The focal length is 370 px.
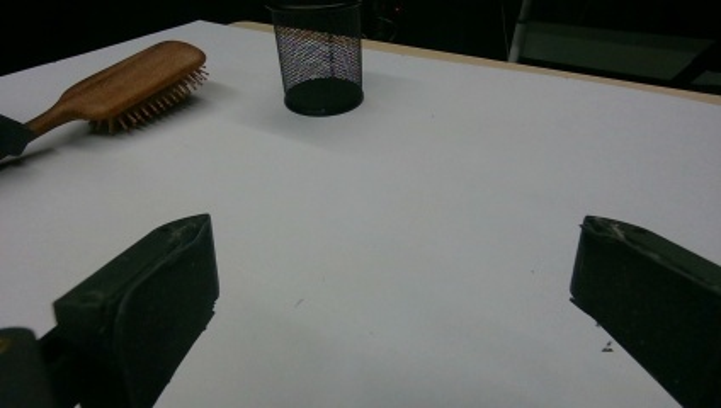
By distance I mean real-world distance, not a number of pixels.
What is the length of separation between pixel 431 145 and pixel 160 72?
26.3 centimetres

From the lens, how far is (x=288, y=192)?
0.883 ft

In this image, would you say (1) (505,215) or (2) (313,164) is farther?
(2) (313,164)

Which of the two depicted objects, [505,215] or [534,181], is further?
[534,181]

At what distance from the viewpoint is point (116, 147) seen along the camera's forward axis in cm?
32.5

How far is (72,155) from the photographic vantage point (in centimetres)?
31.7

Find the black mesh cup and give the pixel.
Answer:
(320, 58)

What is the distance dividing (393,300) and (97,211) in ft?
0.712

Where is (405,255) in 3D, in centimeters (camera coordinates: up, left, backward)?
(-3.1, -2.7, -22.1)

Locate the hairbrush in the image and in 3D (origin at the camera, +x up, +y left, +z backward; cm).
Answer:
(128,90), at (10.0, 20.7, -32.8)

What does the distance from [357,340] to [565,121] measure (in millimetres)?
286

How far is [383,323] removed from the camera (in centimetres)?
18.7

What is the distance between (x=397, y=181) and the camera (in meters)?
0.278

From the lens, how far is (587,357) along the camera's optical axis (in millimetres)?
170

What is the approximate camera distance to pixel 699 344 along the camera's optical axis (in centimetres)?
6.4

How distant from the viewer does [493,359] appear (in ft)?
0.560

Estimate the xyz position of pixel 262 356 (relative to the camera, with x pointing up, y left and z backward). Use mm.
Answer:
(-73, 46, -175)

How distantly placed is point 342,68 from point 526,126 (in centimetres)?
17.5

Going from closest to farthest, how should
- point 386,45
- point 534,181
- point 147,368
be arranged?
point 147,368
point 534,181
point 386,45
